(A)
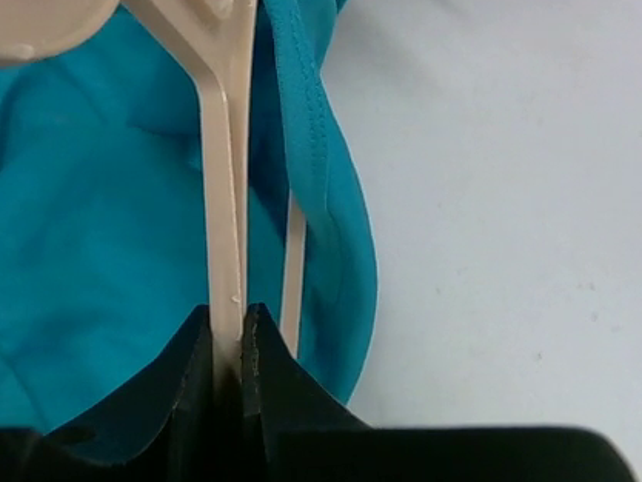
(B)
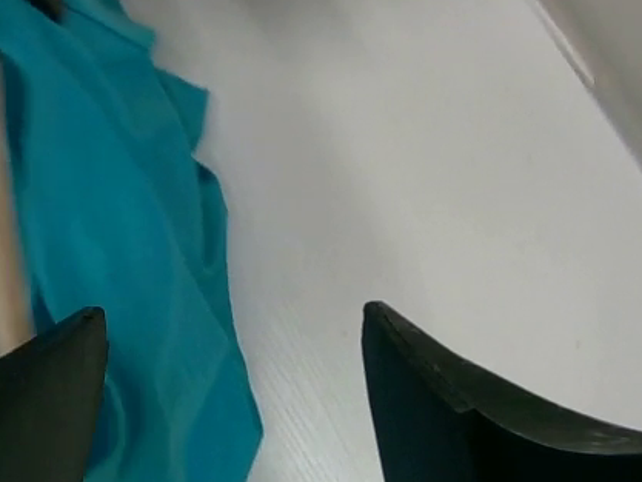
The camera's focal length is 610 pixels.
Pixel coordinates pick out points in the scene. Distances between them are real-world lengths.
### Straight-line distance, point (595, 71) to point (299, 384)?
Approximately 43.2 cm.

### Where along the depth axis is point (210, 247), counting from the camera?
That's 41.2 cm.

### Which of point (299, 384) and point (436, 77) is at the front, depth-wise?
Point (299, 384) is the nearer one.

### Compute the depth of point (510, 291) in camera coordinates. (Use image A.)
It's about 34.3 cm away.

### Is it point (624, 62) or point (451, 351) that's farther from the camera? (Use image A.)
It's point (624, 62).

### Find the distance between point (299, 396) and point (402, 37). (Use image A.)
~39.5 cm

